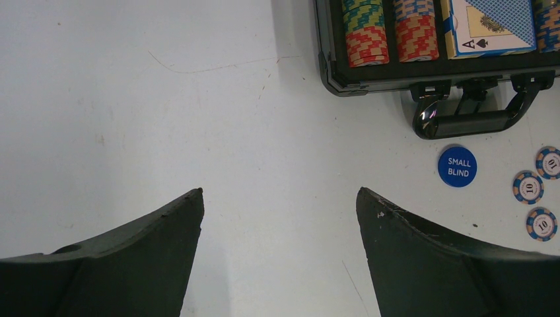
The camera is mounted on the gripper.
Tell me the gap between the fingertips and the case handle at (x=444, y=127). Answer in metres.
0.250
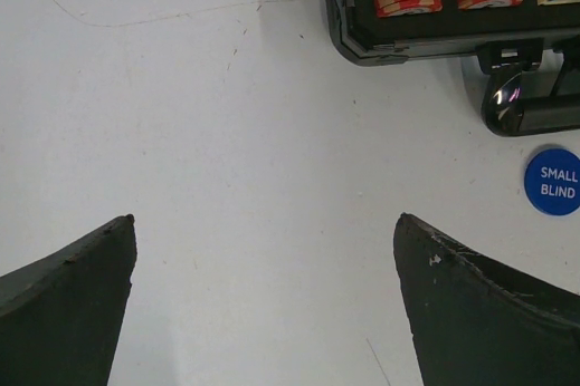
Tell me the gap between the fingertips and the case handle at (x=516, y=115). Answer in metres.
0.245
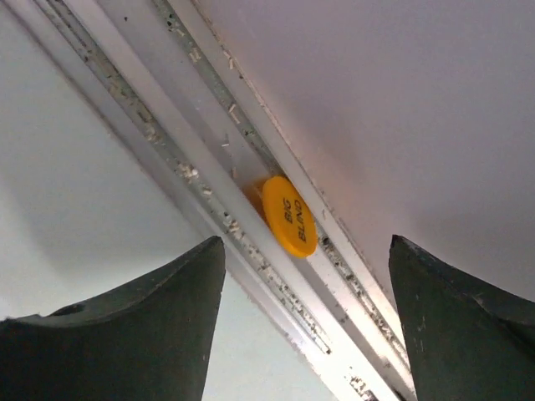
Tell me the gap between the fingertips and the yellow button at (x=287, y=215). Answer in metres.
0.050
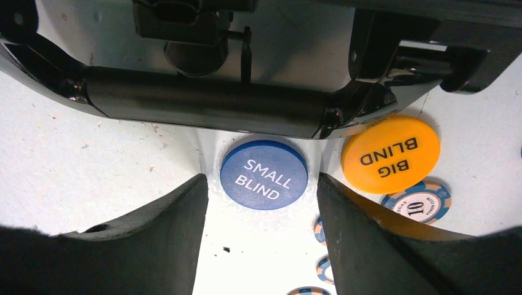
Tell me the gap between the fingertips and the blue SMALL BLIND button at (x=263, y=168). Answer in metres.
0.010
